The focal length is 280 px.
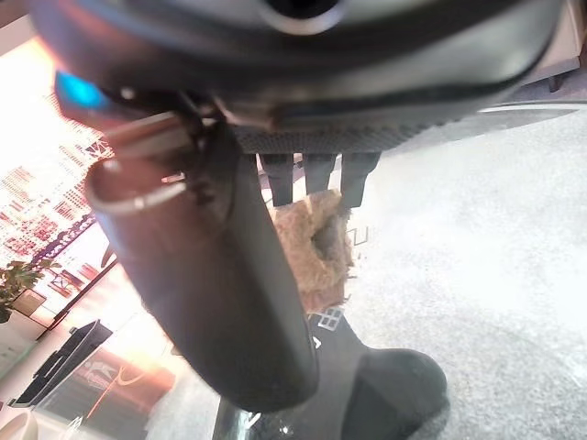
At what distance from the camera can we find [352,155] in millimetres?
107

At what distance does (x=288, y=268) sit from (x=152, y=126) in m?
0.049

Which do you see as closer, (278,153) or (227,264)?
(227,264)

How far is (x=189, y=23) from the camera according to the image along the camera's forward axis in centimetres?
4.1

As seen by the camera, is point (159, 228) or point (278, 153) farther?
point (278, 153)

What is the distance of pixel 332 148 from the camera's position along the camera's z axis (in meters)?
0.081

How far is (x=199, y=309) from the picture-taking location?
63mm

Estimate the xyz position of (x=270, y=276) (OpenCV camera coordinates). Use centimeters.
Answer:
(-0.5, 1.2, 6.9)

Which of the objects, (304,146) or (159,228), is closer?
(159,228)

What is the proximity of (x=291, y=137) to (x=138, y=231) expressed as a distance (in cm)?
4.5

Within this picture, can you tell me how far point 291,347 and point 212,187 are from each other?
0.050 m

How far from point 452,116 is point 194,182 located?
52mm

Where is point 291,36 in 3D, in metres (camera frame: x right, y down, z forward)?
(0.000, -0.029, 0.042)

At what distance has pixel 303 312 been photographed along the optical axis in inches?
3.35

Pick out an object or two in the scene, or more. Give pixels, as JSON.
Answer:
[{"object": "cloth", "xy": [316, 248]}]

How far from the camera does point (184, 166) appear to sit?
0.055 meters

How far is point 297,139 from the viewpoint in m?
0.077

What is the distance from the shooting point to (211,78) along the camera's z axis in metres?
0.048
